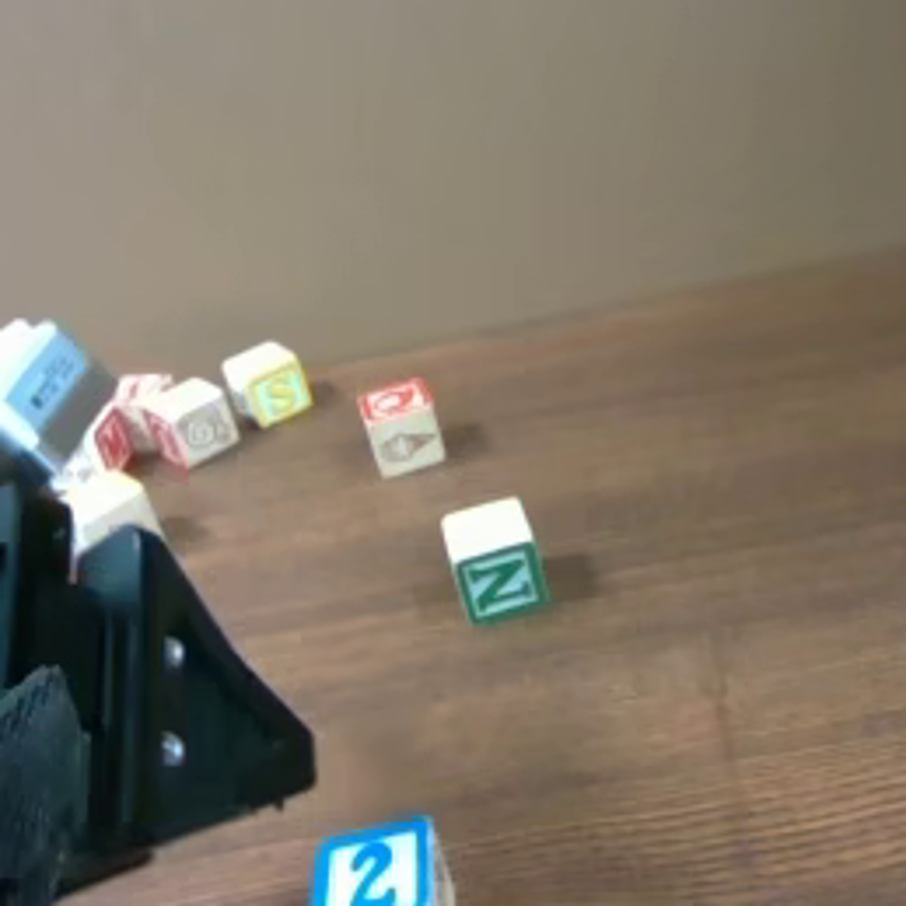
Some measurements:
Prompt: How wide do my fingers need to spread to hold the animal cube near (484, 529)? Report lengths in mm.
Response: I'd estimate 30 millimeters.

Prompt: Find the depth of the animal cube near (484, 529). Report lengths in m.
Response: I'd estimate 0.409 meters.

